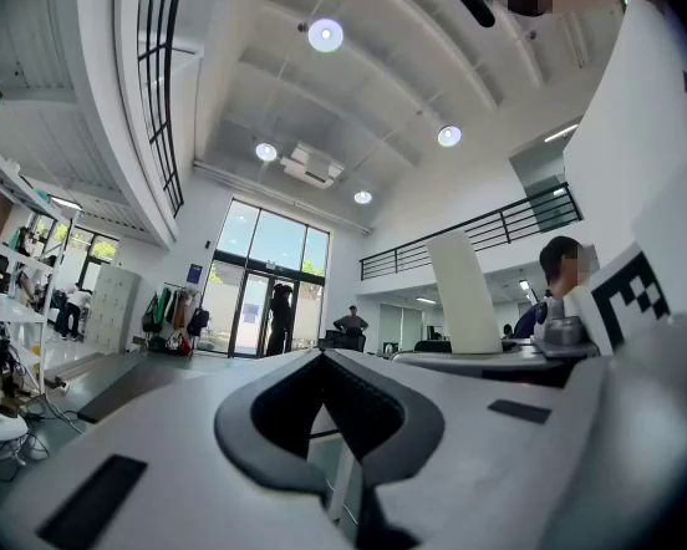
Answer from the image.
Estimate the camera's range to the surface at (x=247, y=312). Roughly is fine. 4.76 m
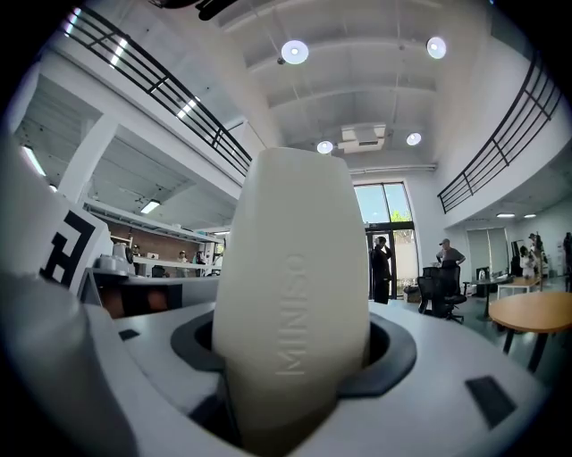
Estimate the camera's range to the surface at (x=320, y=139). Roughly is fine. 4.69 m
